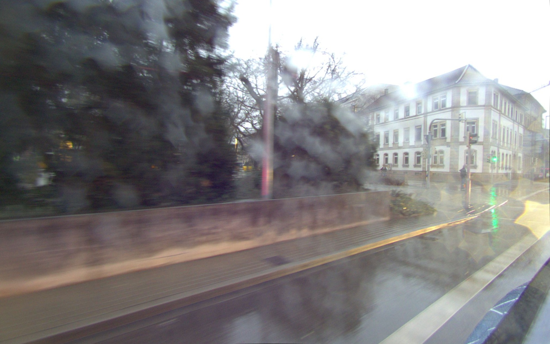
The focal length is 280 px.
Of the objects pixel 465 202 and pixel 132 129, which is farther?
pixel 465 202

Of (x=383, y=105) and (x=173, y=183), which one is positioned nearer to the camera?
(x=173, y=183)

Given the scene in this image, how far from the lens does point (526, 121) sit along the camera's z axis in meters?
50.3

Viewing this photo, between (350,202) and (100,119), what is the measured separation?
218 inches

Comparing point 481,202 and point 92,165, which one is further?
point 481,202

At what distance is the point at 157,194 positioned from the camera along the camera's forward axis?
18.5ft

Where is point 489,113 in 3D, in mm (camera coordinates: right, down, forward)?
(27319, -6683, 35632)

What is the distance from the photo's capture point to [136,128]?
553cm

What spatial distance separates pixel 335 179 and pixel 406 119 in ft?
143

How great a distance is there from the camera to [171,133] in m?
5.74

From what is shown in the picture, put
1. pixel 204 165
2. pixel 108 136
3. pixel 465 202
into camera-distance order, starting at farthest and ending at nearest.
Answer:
pixel 465 202, pixel 204 165, pixel 108 136

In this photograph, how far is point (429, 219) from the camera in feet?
28.1

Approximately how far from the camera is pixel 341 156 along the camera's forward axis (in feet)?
26.8

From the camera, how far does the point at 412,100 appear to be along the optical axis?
45.0 metres

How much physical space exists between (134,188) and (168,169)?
751mm

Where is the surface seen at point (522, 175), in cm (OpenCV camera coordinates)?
(4370, 109, 4937)

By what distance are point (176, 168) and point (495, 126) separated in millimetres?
43642

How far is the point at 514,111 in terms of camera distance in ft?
146

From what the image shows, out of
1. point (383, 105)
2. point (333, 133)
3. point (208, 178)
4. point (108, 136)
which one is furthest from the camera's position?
point (383, 105)

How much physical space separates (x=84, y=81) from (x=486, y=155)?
43263 mm

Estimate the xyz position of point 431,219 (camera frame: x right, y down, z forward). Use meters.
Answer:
(4.77, 1.46, 8.46)

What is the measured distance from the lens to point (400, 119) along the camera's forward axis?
47610mm

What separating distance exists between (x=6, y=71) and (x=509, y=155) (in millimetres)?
55316
